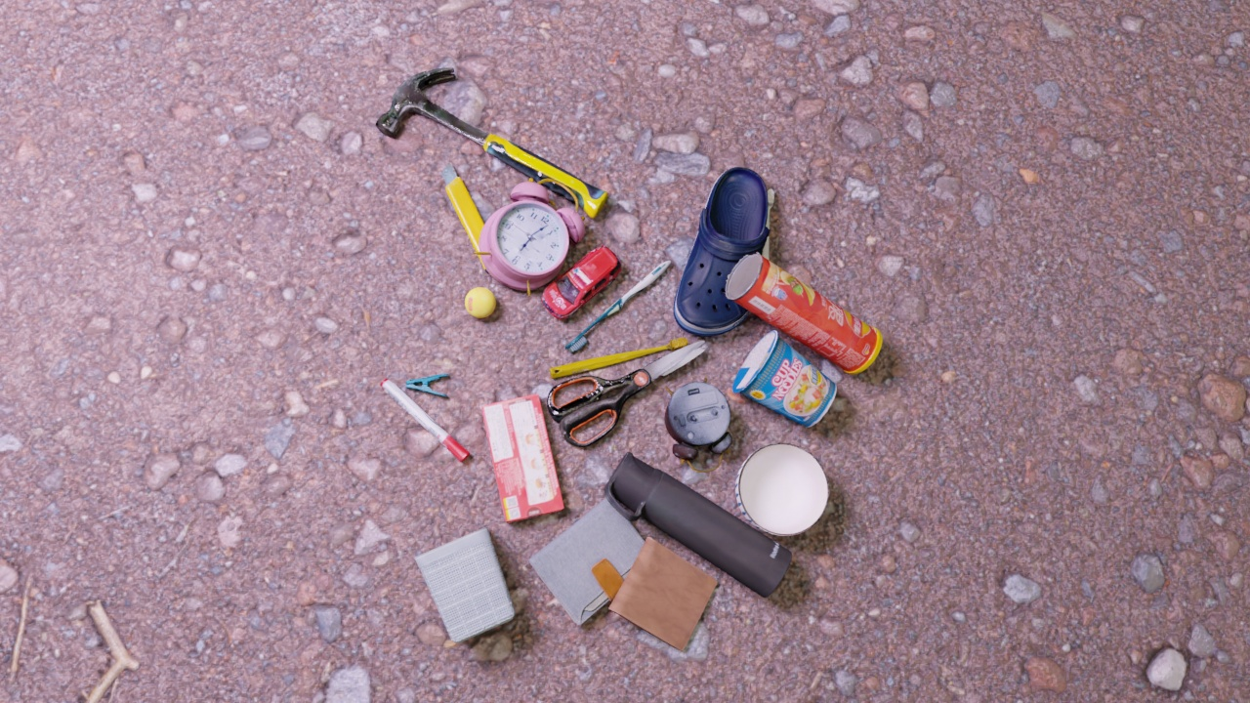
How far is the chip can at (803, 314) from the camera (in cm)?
116.6
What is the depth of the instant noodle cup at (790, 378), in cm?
117.4
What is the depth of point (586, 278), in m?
1.171
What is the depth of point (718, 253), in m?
1.157
